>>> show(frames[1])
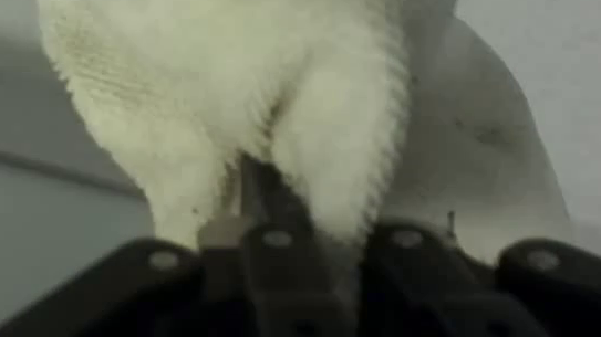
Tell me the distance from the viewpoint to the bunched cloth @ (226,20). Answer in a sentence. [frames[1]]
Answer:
In camera coordinates, the bunched cloth @ (226,20) has a depth of 14.4 cm.
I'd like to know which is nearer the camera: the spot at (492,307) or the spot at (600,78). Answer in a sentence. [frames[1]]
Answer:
In the comparison between the spot at (492,307) and the spot at (600,78), the closer to the camera is the spot at (492,307).
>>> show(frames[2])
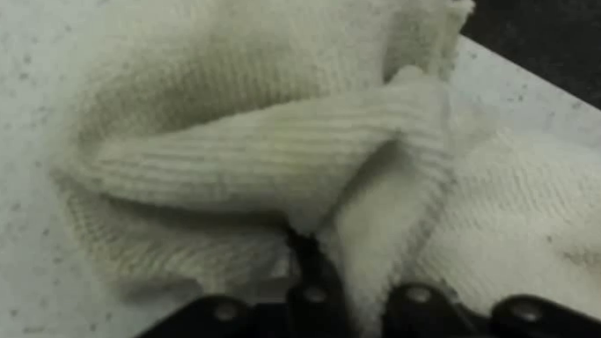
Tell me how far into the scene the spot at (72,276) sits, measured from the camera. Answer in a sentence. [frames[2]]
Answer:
From the lens, the spot at (72,276) is about 15.0 cm away.
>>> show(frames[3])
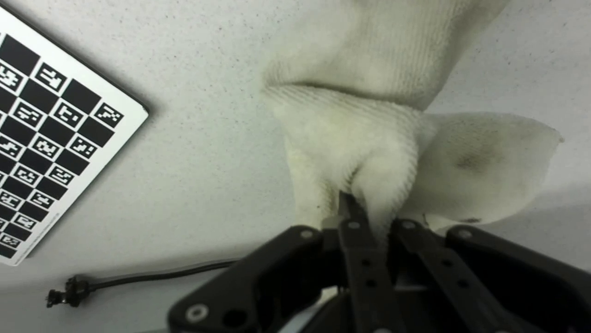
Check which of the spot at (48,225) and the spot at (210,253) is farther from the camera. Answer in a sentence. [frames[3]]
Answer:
In terms of distance to the camera, between the spot at (48,225) and the spot at (210,253) the larger belongs to the spot at (210,253).
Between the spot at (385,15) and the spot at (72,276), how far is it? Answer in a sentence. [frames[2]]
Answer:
The straight-line distance between the spot at (72,276) and the spot at (385,15) is 9.5 cm.
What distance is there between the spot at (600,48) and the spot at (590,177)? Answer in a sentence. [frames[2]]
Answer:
The spot at (600,48) and the spot at (590,177) are 123.4 cm apart.
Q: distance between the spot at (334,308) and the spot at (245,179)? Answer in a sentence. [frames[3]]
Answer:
Taking depth into account, the spot at (334,308) and the spot at (245,179) are 38.5 cm apart.
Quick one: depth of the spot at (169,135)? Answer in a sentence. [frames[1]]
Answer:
The range from the camera to the spot at (169,135) is 15.9 cm.
